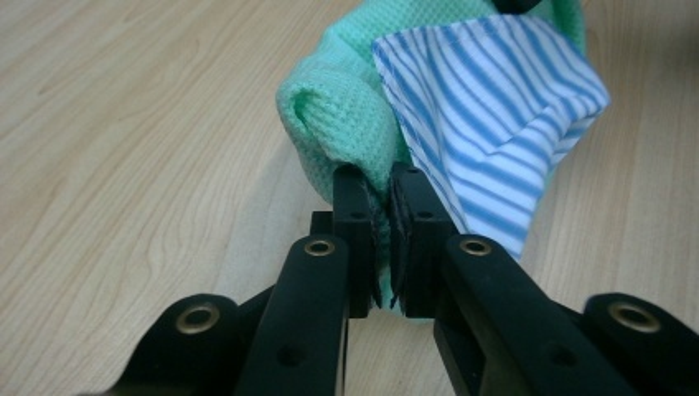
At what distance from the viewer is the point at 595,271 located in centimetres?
16.1

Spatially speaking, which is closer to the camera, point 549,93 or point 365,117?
point 365,117

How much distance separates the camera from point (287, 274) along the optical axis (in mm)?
66

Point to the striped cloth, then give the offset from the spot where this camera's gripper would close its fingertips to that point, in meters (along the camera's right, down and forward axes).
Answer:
(495,106), offset (0.045, -0.037, 0.024)

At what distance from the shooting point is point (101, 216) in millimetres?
182

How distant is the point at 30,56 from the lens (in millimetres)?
241

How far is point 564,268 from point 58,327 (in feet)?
0.749

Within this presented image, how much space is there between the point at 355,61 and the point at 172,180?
124 mm

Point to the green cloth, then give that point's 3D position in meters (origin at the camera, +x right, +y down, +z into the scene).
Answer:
(347,124), at (-0.001, -0.021, 0.100)

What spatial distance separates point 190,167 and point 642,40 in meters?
0.291

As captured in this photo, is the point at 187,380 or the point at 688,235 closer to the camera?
the point at 187,380

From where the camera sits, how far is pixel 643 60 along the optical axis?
22.2cm

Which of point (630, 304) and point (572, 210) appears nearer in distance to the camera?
point (630, 304)

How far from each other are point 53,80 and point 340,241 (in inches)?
10.21

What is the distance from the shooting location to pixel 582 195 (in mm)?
179

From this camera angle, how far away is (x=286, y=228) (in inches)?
6.91

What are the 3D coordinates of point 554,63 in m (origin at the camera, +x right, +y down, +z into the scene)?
(0.082, -0.054, 0.143)

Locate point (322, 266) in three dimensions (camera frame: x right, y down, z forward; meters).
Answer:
(-0.005, 0.013, 0.069)

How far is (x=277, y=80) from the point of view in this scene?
0.730 ft
